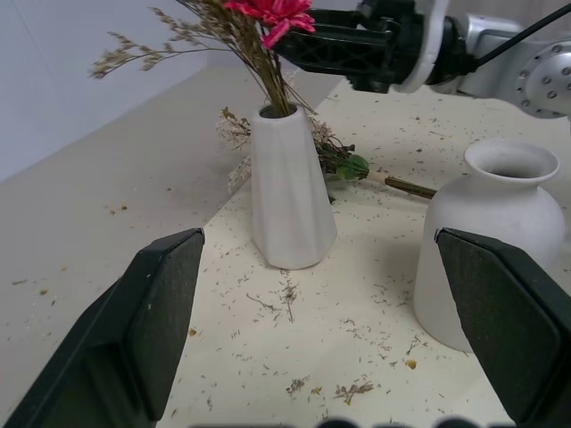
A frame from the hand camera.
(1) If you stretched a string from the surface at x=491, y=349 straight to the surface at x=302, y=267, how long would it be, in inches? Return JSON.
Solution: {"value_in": 8.7}
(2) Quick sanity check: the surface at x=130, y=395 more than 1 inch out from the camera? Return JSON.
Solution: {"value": true}
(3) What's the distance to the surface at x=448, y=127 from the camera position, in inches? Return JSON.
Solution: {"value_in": 19.2}
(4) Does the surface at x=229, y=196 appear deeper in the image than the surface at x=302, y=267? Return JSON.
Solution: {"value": true}
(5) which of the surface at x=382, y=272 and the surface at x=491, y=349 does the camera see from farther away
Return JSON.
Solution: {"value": "surface at x=382, y=272"}
